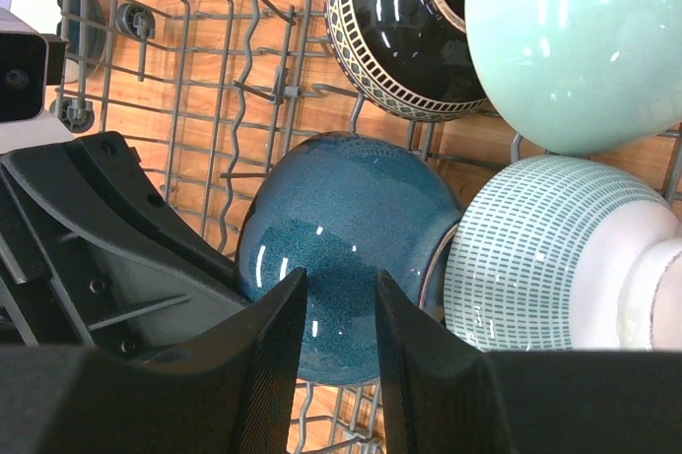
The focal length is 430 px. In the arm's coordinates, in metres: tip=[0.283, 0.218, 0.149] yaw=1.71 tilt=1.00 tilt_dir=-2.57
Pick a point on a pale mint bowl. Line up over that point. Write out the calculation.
Pale mint bowl: at (605, 61)
Spot straight below the gripper: (339, 277)
Offset right in the picture ~ 0.079 m
Offset up in the picture ~ 0.073 m
Picture right, in the arm's axes = (cos(yaw), sin(yaw)) = (cos(1.71), sin(1.71)) = (-0.139, 0.990)
Picture up, in the arm's axes = (-sin(yaw), cos(yaw)) = (-0.990, -0.139)
Move = offset right * picture right + offset up * picture up = 0.079 * (-0.139, 0.990) + 0.073 * (-0.990, -0.139) = (-0.083, 0.068) m
Target = tip + move = (0.283, 0.218) + (-0.083, 0.068) = (0.200, 0.286) m
Length of the move = sqrt((-0.083)**2 + 0.068**2) = 0.107 m
Lined up to begin with (within 0.02 m)? 0.107 >= 0.02, so no
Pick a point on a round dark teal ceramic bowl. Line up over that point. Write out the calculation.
Round dark teal ceramic bowl: at (353, 215)
Spot straight below the gripper: (339, 277)
Offset right in the picture ~ 0.001 m
Offset up in the picture ~ 0.022 m
Picture right, in the arm's axes = (cos(yaw), sin(yaw)) = (cos(1.71), sin(1.71)) = (-0.139, 0.990)
Picture up, in the arm's axes = (-sin(yaw), cos(yaw)) = (-0.990, -0.139)
Move = offset right * picture right + offset up * picture up = 0.001 * (-0.139, 0.990) + 0.022 * (-0.990, -0.139) = (-0.022, -0.002) m
Target = tip + move = (0.283, 0.218) + (-0.022, -0.002) = (0.261, 0.216) m
Length of the move = sqrt((-0.022)**2 + (-0.002)**2) = 0.022 m
Lined up to begin with (within 0.02 m)? 0.022 >= 0.02, so no
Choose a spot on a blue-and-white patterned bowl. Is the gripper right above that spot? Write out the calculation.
Blue-and-white patterned bowl: at (579, 273)
Spot straight below the gripper: (339, 277)
Offset right in the picture ~ 0.072 m
Offset up in the picture ~ 0.003 m
Picture right, in the arm's axes = (cos(yaw), sin(yaw)) = (cos(1.71), sin(1.71)) = (-0.139, 0.990)
Picture up, in the arm's axes = (-sin(yaw), cos(yaw)) = (-0.990, -0.139)
Move = offset right * picture right + offset up * picture up = 0.072 * (-0.139, 0.990) + 0.003 * (-0.990, -0.139) = (-0.013, 0.071) m
Target = tip + move = (0.283, 0.218) + (-0.013, 0.071) = (0.270, 0.289) m
Length of the move = sqrt((-0.013)**2 + 0.071**2) = 0.072 m
Lined up (within 0.02 m)? 0.072 >= 0.02, so no
